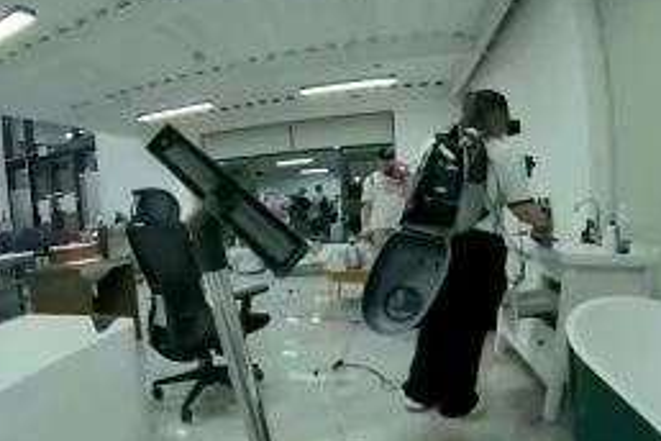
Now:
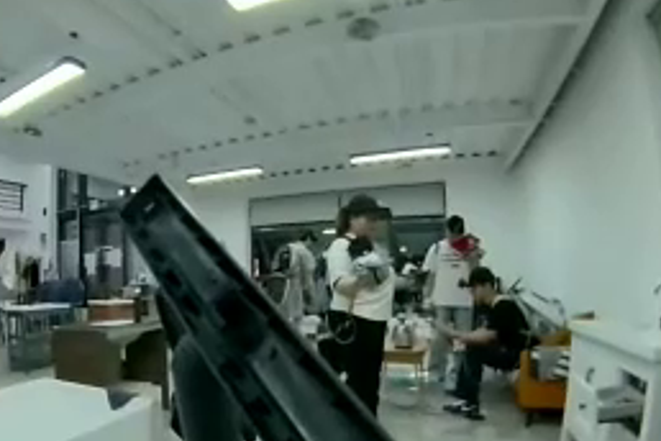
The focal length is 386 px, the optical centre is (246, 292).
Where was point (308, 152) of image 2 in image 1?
[258, 85]
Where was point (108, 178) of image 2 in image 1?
[56, 122]
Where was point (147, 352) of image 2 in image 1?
[114, 288]
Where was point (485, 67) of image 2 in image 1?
[428, 3]
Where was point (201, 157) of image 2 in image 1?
[151, 95]
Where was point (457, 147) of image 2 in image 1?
[403, 78]
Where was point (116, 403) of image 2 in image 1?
[100, 327]
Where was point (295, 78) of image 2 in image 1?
[243, 14]
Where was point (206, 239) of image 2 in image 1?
[202, 158]
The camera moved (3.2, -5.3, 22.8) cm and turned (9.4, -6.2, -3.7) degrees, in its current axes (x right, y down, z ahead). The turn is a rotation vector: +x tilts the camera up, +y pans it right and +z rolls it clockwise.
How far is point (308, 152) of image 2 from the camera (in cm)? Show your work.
Same point in image 1: (258, 85)
Lens distortion: too large to triangulate
Estimated depth ≈ 480.3 cm
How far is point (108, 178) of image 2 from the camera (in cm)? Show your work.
Same point in image 1: (56, 122)
Lens distortion: too large to triangulate
Estimated depth ≈ 471.0 cm
